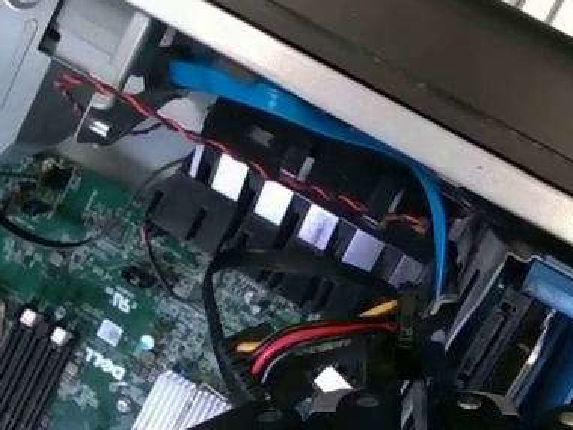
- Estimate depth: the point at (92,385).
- 0.362 m
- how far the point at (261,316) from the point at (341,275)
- 0.104 m
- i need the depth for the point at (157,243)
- 0.344 m
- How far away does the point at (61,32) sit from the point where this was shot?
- 0.256 m
